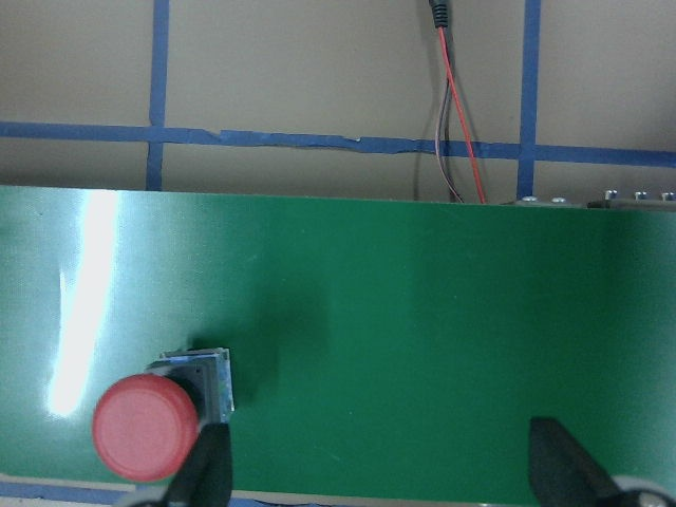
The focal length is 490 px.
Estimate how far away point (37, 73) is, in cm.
31.7
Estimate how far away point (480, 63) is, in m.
0.310
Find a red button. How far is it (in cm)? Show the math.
Location: (144, 428)
Opposite edges: (117, 474), (169, 381)
Span in the image = sqrt((169 - 117)**2 + (474 - 381)**2) = 107 px
Real span ~ 4.2 cm
Distance = focal length * real span / span in the image = 490 * 4.2 / 107 = 19.2 cm
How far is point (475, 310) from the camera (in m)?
0.246
